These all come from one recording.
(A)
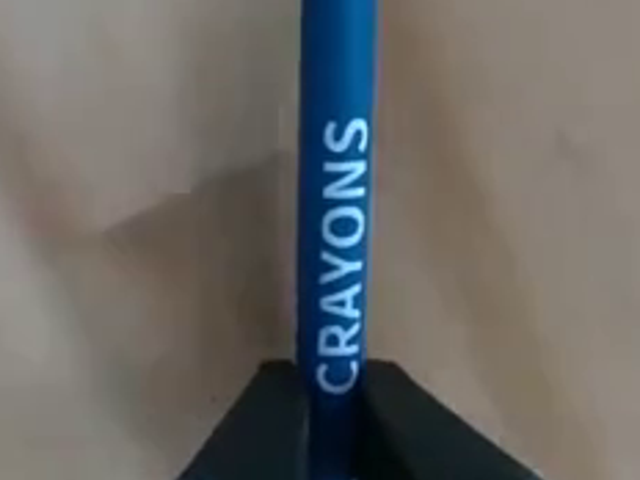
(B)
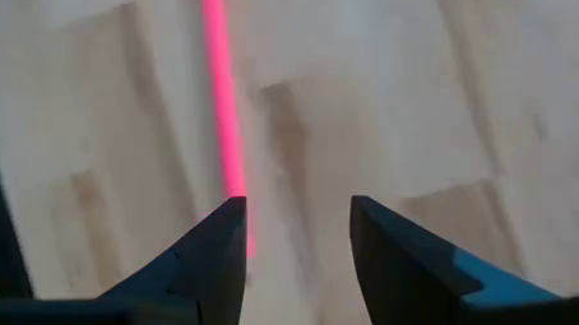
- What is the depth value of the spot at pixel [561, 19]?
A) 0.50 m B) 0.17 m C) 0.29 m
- B)
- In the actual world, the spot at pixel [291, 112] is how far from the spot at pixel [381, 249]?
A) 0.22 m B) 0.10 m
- B)
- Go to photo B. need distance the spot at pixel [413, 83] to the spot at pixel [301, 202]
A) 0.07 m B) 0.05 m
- A)
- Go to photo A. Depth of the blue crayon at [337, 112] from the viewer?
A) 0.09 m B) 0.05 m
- A)
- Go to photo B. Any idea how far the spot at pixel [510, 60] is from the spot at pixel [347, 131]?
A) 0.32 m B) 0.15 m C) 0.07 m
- C)
